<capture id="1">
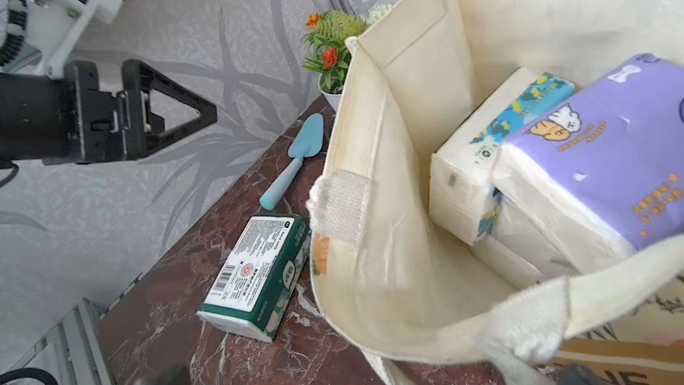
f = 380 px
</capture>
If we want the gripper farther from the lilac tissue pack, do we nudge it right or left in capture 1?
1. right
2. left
2.
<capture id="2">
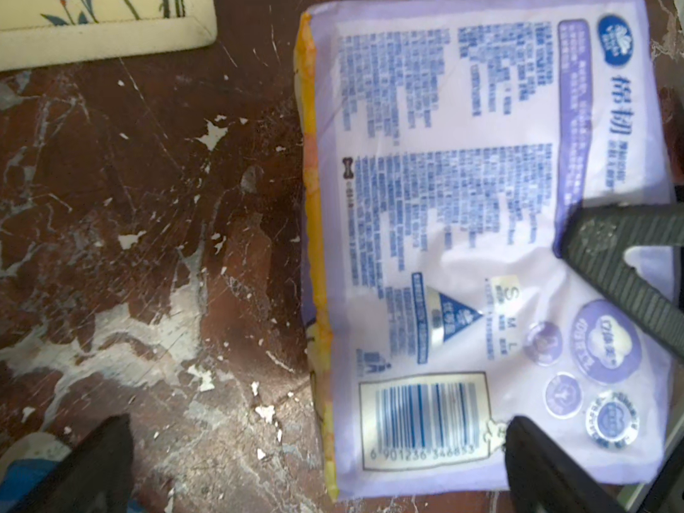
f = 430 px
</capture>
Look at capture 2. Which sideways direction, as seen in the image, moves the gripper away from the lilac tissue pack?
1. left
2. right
1.
